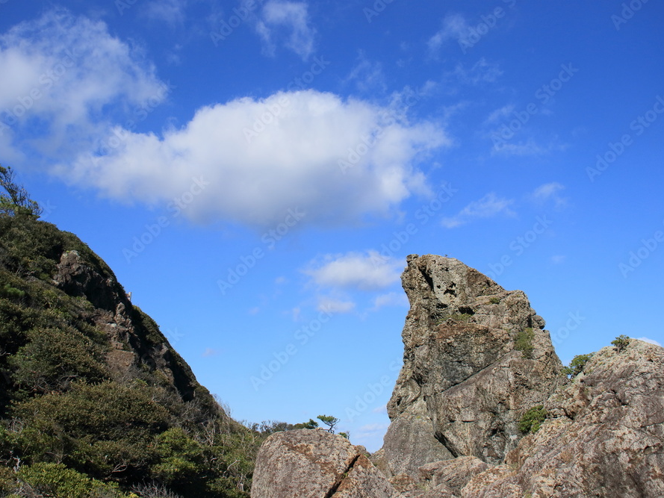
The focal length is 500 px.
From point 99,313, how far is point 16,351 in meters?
11.6

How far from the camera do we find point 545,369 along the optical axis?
129ft

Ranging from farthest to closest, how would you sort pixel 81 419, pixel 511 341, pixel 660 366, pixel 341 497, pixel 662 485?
pixel 511 341 → pixel 81 419 → pixel 660 366 → pixel 662 485 → pixel 341 497

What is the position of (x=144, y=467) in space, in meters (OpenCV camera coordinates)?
(-7.48, 8.71, 20.09)

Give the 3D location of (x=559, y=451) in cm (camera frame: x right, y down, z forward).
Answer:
(663, 589, 1470)

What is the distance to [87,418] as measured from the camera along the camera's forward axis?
1984 centimetres

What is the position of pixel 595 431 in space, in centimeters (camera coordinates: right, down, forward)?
(754, 521, 1445)

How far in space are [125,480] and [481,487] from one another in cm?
1319

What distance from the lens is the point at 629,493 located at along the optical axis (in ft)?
41.8

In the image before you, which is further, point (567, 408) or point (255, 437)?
point (255, 437)

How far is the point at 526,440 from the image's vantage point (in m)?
18.9

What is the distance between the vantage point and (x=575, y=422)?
16.2 metres

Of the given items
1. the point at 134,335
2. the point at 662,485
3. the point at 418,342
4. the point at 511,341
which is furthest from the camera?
the point at 418,342

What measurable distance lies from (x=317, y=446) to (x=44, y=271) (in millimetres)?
29760

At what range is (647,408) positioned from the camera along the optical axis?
46.7 feet

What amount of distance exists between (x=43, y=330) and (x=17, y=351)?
180 cm

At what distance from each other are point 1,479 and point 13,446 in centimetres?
325

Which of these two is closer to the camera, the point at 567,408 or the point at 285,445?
the point at 285,445

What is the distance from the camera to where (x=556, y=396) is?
68.8ft

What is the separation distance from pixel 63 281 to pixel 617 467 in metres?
33.2

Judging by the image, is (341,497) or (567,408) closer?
(341,497)

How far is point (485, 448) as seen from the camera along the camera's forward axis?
127ft

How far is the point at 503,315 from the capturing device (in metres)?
44.6
